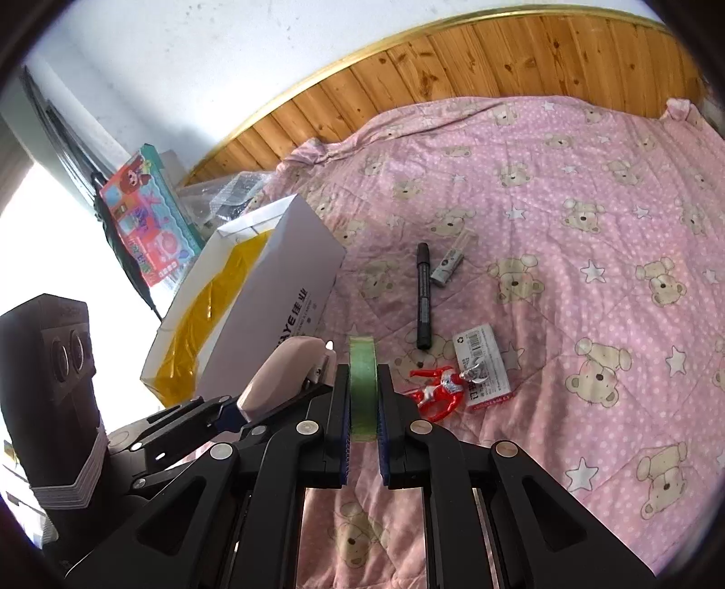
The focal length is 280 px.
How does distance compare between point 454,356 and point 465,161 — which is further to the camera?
point 465,161

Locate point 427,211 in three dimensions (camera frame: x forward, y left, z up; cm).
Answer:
(37.9, -9.8, 12.7)

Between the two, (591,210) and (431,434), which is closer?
(431,434)

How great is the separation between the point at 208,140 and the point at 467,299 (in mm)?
976

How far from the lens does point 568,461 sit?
0.140m

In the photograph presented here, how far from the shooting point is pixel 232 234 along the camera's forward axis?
0.457 metres

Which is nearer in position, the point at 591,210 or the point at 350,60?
the point at 591,210

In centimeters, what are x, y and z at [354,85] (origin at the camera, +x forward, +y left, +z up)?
(48.3, 1.0, 47.2)

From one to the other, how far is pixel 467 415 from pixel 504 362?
0.184 feet

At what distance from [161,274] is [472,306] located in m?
1.073

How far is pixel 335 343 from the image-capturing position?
328mm

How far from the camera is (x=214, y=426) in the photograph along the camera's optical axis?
13.1 centimetres

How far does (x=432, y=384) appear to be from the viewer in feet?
0.726

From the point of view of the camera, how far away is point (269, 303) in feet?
0.975

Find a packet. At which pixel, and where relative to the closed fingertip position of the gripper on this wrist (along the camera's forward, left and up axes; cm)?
[482,367], offset (8.3, -10.2, -1.9)

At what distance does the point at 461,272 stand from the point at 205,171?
106.6 centimetres

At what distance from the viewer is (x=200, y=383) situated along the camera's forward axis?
222 millimetres

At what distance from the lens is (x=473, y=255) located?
296 millimetres

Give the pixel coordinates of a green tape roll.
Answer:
[363, 385]
